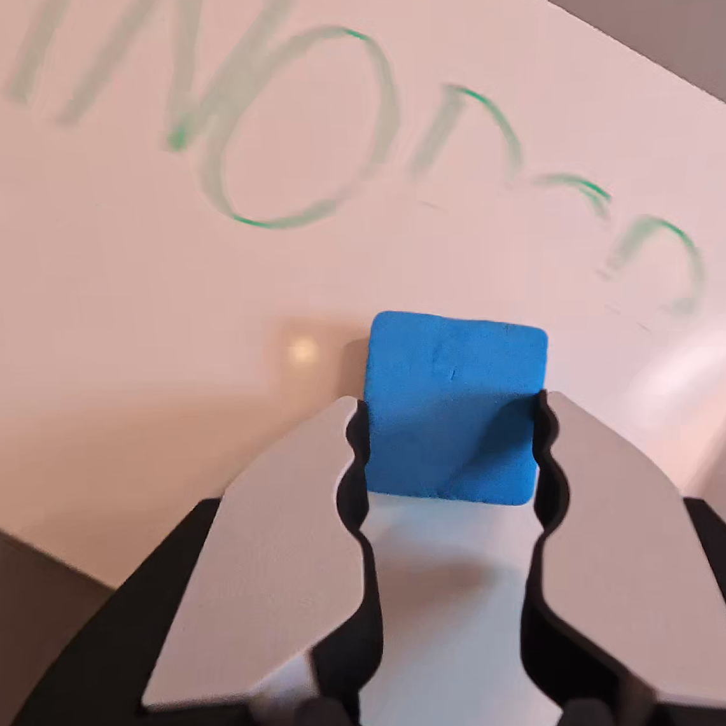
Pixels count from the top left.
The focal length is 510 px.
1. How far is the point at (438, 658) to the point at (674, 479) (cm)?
9.3 cm.
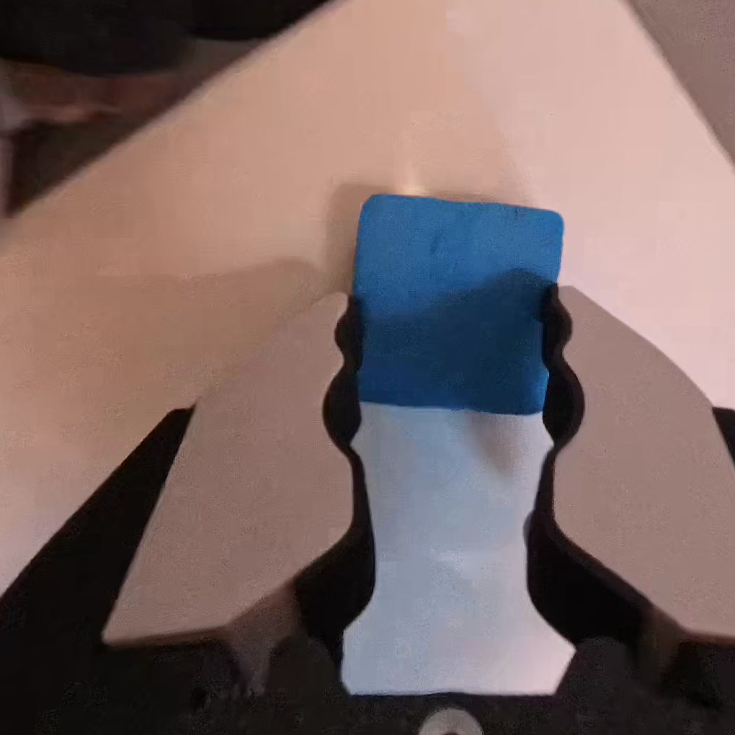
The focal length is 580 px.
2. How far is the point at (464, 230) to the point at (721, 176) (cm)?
8.1 cm.
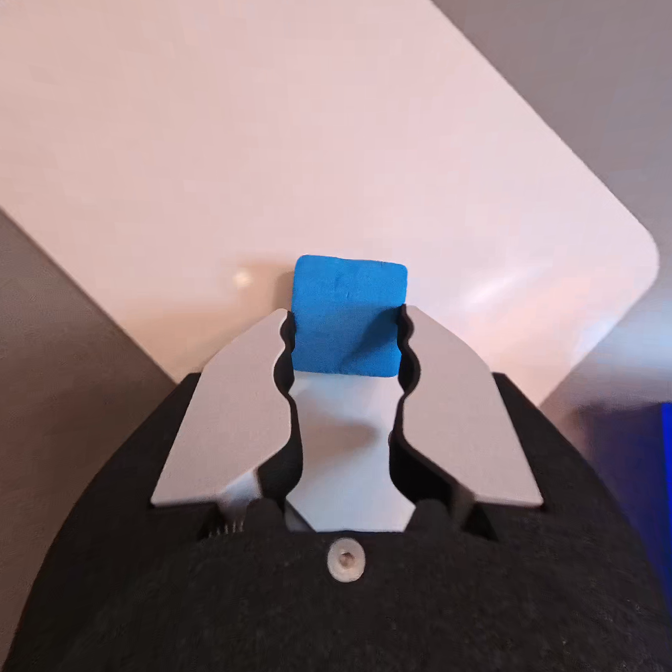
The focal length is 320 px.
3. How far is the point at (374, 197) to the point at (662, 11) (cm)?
20.0 cm.
